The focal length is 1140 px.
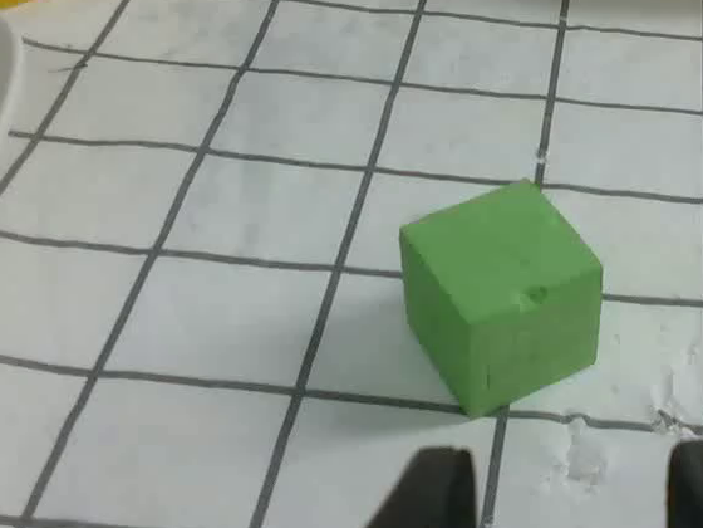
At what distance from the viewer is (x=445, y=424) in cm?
25.8

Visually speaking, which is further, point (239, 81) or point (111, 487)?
point (239, 81)

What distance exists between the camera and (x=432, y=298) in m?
0.251

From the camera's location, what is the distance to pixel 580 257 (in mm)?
243

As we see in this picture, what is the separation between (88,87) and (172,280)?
88mm

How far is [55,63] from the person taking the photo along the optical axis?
36.6cm

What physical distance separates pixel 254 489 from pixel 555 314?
75mm

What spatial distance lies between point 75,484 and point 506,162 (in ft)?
0.459

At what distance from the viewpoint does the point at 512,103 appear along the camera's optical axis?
1.102 feet

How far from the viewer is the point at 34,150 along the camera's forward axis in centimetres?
33.8

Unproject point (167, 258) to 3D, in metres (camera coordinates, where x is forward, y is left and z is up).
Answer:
(0.304, 0.047, 0.002)

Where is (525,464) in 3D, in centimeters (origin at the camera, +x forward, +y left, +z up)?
(24.9, -3.8, -4.4)

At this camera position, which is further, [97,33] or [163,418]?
[97,33]

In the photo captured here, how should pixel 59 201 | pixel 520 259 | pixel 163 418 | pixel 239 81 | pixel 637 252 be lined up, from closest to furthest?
1. pixel 520 259
2. pixel 163 418
3. pixel 637 252
4. pixel 59 201
5. pixel 239 81

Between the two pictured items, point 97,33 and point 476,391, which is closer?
point 476,391

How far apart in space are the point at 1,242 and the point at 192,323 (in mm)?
61

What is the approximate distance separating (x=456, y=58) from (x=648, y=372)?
13.3cm

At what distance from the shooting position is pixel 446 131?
330 millimetres

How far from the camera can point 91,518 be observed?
0.827 feet

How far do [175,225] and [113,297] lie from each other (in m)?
0.028

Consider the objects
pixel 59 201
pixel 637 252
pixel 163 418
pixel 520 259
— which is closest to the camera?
pixel 520 259

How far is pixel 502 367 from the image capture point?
248 mm

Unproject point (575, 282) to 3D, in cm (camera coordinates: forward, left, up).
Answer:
(24.0, -4.8, -0.4)
